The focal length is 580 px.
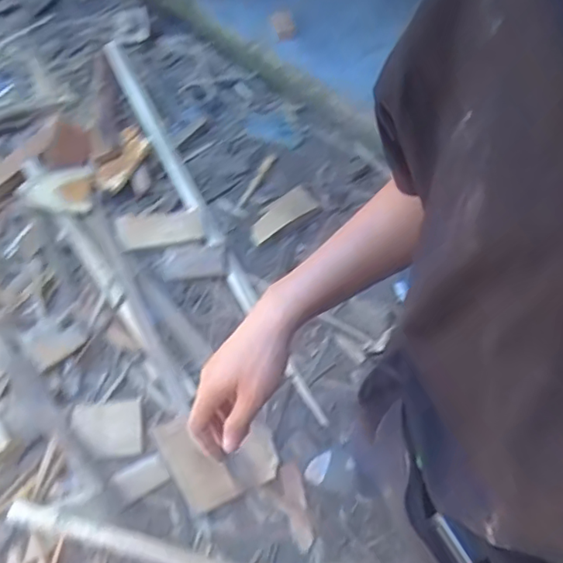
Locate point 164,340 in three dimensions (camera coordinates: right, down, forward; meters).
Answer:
(-0.329, 0.164, 1.610)

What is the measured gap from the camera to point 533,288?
27.3cm

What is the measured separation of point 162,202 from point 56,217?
330 millimetres

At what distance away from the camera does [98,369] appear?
5.102ft

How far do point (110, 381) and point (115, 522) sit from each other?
0.36m

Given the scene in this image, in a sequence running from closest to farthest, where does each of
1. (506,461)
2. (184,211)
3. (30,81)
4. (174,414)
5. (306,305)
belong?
(506,461), (306,305), (174,414), (184,211), (30,81)

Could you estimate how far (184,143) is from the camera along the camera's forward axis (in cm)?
208.9

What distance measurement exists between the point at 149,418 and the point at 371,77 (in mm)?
1666

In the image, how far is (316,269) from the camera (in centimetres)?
53.2

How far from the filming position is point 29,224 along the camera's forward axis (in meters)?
1.82

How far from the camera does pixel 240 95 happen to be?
2.38m

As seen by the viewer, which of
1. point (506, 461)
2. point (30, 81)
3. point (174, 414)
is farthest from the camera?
point (30, 81)

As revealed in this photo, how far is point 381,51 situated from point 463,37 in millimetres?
2321

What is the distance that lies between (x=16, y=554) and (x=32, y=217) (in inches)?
38.74

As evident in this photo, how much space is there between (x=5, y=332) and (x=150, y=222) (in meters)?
0.54

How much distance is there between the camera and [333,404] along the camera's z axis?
1556 mm

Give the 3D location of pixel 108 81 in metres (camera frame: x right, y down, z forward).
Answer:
(-0.733, -0.852, 2.445)

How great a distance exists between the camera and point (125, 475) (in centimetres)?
140.6

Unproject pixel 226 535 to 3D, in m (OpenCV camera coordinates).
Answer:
(-0.132, 0.605, 1.369)

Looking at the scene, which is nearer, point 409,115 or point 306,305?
point 409,115

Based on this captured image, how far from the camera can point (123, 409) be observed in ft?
4.92

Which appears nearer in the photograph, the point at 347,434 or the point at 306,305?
the point at 306,305

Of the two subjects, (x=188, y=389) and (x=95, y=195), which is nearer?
(x=188, y=389)
